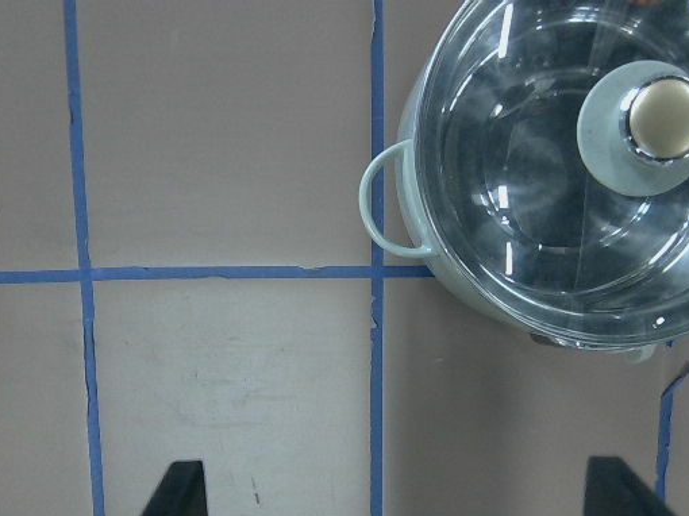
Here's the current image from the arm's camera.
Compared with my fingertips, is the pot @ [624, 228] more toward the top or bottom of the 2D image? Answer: top
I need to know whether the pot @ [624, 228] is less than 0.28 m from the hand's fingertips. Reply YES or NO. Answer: NO
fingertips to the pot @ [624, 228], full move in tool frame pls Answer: 0.180 m to the right, 0.043 m up and 0.314 m forward
